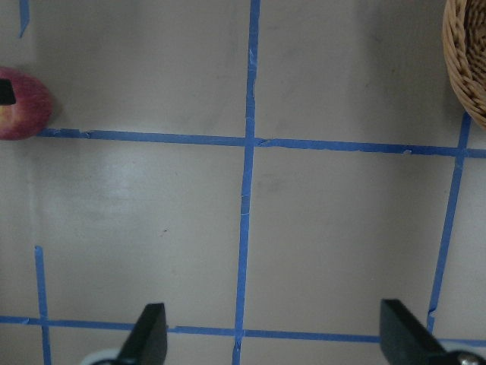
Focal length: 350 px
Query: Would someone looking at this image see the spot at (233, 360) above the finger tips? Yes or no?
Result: no
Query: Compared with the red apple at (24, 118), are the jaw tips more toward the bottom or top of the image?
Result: bottom
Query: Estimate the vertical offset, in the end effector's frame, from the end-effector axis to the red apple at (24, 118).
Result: 99 mm up
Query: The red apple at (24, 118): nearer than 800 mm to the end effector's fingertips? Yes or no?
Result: yes
